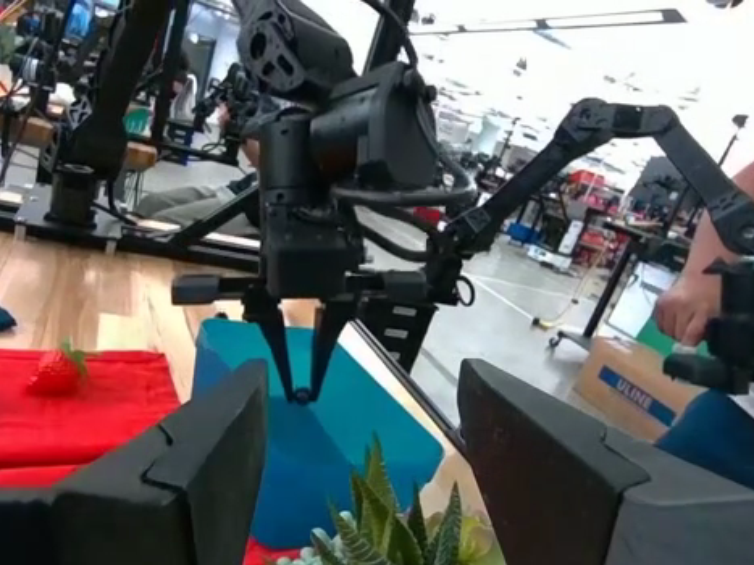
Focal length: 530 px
Q: Rotate this picture by 180°. Which side is the strawberry at (58,376) on relative to the teal tupperware at (320,433), left or right?
A. left
B. right
A: B
Q: In the camera's view, which way would the teal tupperware at (320,433) need to slide to line up with the strawberry at (58,376): right or left?
A. left
B. right
A: A
